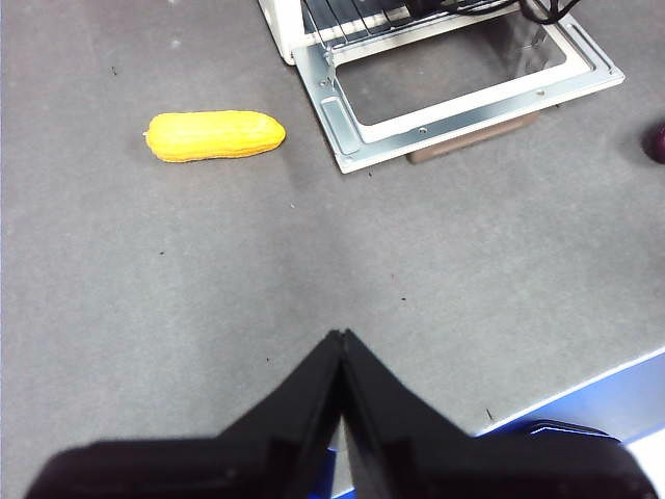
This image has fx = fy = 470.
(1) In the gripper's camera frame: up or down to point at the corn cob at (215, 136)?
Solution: Up
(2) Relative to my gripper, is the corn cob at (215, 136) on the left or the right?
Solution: Left
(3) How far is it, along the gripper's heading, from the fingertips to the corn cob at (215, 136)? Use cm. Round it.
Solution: ~37 centimeters
